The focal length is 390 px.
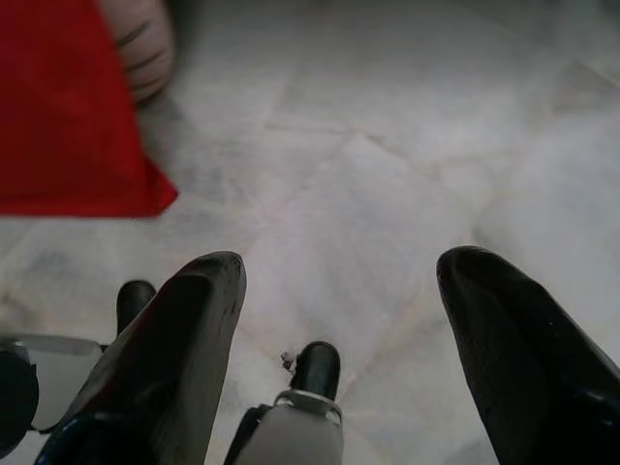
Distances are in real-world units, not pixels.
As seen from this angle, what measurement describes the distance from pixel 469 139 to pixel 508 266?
0.61 m

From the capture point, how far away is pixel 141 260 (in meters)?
0.65

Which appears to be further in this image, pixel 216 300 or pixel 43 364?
pixel 43 364

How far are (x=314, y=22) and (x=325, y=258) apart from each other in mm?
483

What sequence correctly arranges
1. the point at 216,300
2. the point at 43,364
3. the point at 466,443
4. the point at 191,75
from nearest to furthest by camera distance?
the point at 216,300, the point at 43,364, the point at 466,443, the point at 191,75

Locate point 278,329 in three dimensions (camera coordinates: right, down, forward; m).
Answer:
(-0.049, 0.159, 0.616)

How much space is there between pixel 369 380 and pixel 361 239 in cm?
21.7

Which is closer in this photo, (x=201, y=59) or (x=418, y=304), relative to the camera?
(x=418, y=304)

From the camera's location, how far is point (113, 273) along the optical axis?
65.0 centimetres

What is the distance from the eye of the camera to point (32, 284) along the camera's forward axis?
664 mm

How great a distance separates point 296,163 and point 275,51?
0.846ft

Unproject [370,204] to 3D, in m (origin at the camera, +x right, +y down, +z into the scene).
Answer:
(0.098, -0.040, 0.624)

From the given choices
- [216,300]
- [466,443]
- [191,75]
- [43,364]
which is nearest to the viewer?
[216,300]

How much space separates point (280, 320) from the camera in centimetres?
61.7

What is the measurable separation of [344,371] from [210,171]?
39.1 centimetres

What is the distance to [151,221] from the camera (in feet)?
2.14

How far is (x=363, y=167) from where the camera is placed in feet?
2.08

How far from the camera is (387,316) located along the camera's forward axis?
0.60 m

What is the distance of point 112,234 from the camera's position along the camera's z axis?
656mm

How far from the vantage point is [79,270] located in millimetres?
657

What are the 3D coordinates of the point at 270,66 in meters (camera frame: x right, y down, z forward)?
(-0.072, -0.308, 0.726)

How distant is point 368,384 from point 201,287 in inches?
22.78
